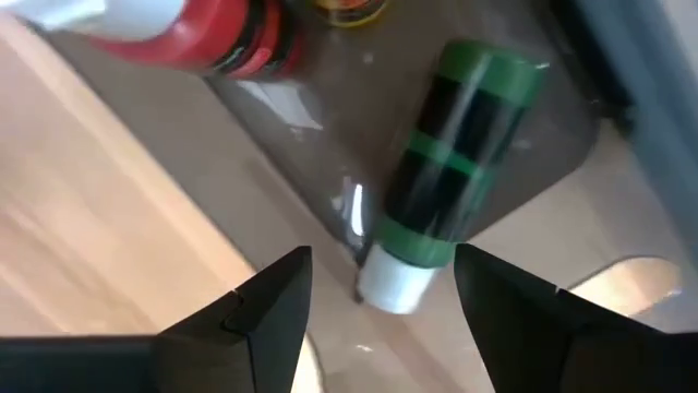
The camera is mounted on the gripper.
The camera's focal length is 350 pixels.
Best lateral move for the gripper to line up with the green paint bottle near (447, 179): right.
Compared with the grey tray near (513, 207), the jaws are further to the left in the image.
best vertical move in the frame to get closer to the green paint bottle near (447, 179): up
